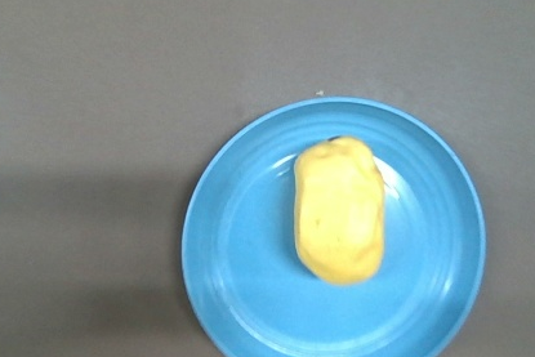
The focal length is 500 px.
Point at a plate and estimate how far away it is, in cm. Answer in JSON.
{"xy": [302, 333], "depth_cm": 34.4}
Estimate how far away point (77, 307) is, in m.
0.349
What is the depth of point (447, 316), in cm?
33.3
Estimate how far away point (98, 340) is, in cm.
35.2
